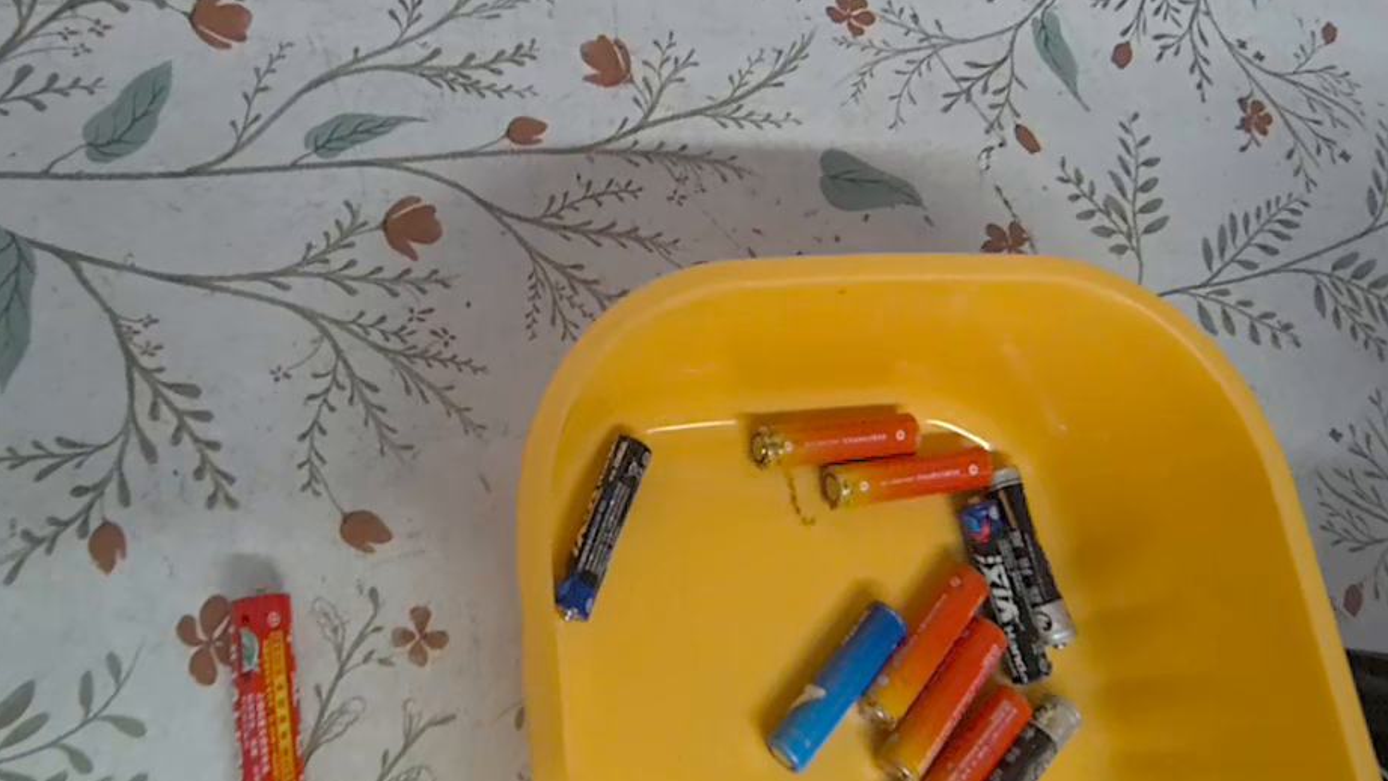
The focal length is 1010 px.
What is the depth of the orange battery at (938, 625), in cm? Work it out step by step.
Actual span: about 4.4 cm
Edge pixels: (872, 719), (977, 571)
Span in pixels = sqrt((977 - 872)^2 + (719 - 571)^2) = 181 px
Distance from the camera = focal length * actual span / span in pixels = 1010 * 4.4 / 181 = 24.6 cm
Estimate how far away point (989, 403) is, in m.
0.258
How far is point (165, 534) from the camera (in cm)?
23.2
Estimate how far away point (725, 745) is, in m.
0.233
